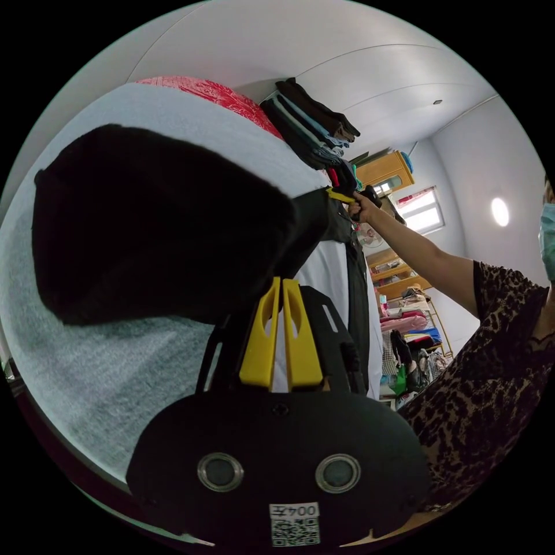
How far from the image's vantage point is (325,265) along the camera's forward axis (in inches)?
12.20

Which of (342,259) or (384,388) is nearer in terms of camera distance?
(342,259)

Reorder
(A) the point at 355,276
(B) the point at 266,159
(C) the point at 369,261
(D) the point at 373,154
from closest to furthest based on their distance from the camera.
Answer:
(B) the point at 266,159 → (A) the point at 355,276 → (D) the point at 373,154 → (C) the point at 369,261

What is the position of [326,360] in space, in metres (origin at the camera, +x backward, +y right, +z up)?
(-0.067, 0.021, -0.035)

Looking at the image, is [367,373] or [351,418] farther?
[367,373]

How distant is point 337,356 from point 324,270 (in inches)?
9.63

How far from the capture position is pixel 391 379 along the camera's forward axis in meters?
1.194

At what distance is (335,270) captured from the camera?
35.2 centimetres

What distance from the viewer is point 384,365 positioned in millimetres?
1187

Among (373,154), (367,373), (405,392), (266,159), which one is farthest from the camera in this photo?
(373,154)

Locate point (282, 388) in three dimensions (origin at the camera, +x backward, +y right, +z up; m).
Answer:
(-0.133, 0.003, -0.099)

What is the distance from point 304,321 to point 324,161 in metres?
0.712

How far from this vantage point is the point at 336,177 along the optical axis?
1.267 meters

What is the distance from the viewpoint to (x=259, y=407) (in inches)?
1.80

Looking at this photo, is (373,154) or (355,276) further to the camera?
(373,154)

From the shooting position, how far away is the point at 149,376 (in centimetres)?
6.2

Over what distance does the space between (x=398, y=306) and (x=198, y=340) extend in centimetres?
287.9

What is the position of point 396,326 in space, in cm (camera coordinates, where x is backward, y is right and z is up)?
(-174.7, 152.9, -57.5)

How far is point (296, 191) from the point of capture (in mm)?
318

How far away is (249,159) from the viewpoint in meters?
0.211

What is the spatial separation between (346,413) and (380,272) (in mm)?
3603

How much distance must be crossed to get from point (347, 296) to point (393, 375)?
1525 millimetres

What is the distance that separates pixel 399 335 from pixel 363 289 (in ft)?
4.036
